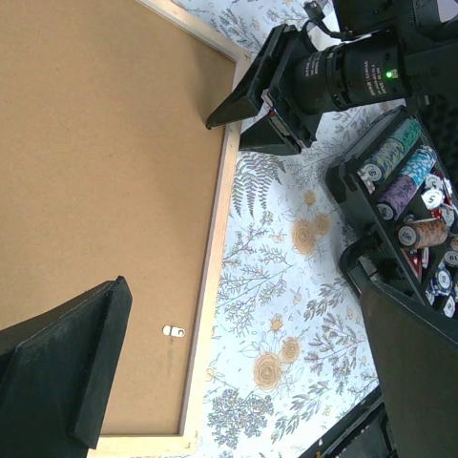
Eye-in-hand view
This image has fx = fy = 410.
How far must I push the gripper forward so the fingertips line up with the floral desk cloth at x=291, y=374?
The remaining forward travel before the fingers are even with the floral desk cloth at x=291, y=374 is 0.101 metres.

What's the sideways correction so the jaws line up with the floral desk cloth at x=291, y=374?
Measured sideways from the fingers, the position of the floral desk cloth at x=291, y=374 is 0.051 metres right.

How much farther forward along the approach axis is the brown board at x=32, y=150 than the fingertips?
Projected onto the approach axis, the distance from the fingertips to the brown board at x=32, y=150 comes to 0.191 metres.

Should the jaws be shifted right to match up with the brown board at x=32, y=150?
No

